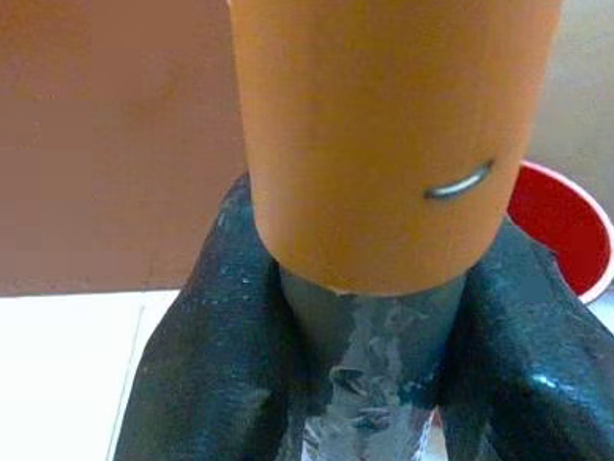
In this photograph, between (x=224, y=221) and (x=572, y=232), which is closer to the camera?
(x=224, y=221)

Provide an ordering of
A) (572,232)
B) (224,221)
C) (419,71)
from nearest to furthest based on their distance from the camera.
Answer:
(419,71), (224,221), (572,232)

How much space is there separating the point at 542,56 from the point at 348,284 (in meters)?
0.03

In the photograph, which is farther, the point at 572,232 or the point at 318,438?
the point at 572,232

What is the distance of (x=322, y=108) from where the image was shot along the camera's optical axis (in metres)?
0.06

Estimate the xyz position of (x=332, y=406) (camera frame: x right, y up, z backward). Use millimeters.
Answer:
(3, -21, -79)

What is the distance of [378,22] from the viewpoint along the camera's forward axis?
5.3 centimetres

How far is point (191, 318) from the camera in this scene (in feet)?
0.22

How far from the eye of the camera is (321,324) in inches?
2.69

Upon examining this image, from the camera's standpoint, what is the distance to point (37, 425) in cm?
89.3

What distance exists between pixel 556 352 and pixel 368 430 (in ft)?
0.09

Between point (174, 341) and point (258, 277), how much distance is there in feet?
0.04

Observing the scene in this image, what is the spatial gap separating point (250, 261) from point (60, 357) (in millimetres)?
979

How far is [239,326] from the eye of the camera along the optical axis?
0.210 ft

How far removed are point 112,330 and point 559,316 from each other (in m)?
0.98

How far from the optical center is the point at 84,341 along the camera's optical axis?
97.6cm

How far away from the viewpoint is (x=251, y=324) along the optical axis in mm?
65

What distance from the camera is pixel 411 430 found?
0.277 ft

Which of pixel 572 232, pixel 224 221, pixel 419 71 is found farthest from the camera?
pixel 572 232

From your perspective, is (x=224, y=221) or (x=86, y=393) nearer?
(x=224, y=221)

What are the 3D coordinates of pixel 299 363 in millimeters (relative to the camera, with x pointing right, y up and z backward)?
(-1, -14, -71)

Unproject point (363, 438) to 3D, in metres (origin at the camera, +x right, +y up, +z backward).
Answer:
(0.007, -0.026, -0.083)
